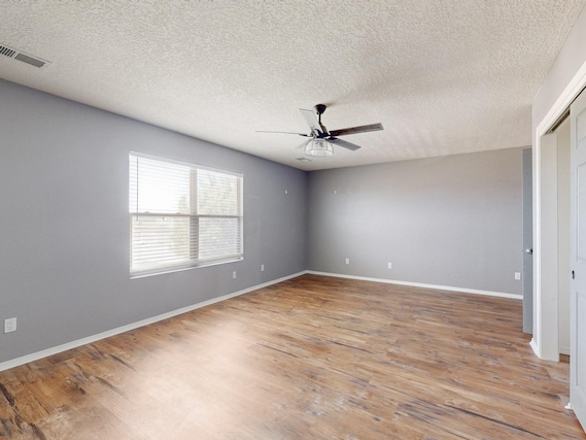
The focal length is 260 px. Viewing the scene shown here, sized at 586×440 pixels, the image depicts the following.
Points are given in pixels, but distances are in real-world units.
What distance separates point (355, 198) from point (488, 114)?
10.4 feet

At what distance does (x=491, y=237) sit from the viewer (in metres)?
4.49

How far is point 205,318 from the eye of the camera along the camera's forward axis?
3.63 m

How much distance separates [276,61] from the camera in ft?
6.80

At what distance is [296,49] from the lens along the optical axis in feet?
6.32

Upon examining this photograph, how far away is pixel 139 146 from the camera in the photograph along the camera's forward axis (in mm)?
3425

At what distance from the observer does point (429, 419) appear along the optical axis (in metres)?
1.68

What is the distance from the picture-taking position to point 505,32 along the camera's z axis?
166 cm

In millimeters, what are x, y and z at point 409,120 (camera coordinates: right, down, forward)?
(1464, -1248, 3206)

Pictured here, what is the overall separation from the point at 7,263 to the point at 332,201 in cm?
524

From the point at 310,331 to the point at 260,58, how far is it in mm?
2855

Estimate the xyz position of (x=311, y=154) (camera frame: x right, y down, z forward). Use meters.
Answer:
(0.22, -0.73, 2.90)

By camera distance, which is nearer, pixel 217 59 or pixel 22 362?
pixel 217 59

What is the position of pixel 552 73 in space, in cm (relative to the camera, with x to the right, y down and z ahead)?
(209, -118, 200)

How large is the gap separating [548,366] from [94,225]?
15.4ft

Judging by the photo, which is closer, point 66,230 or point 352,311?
point 66,230

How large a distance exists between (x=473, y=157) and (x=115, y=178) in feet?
18.4

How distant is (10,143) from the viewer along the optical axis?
252 cm

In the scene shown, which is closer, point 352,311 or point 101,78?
point 101,78

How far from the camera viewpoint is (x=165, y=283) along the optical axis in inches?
145

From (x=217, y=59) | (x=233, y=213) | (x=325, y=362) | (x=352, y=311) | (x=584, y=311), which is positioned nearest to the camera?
(x=584, y=311)

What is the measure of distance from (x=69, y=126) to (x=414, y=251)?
18.3ft

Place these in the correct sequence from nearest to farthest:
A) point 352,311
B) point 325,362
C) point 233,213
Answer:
point 325,362 < point 352,311 < point 233,213
